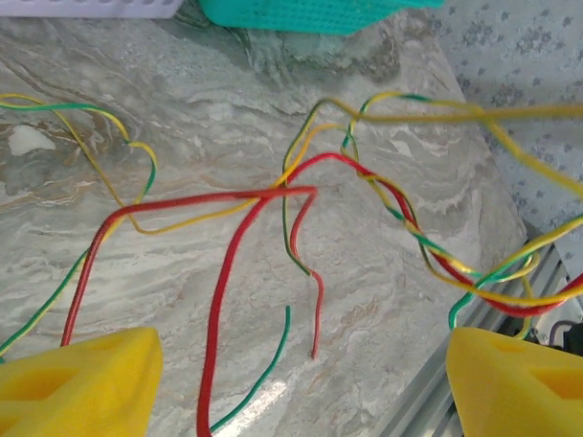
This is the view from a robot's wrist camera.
| planar TCP move to the teal basket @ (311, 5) | right: 0.2 inches and up: 3.5 inches |
| camera-to-teal basket distance | 12.4 inches |
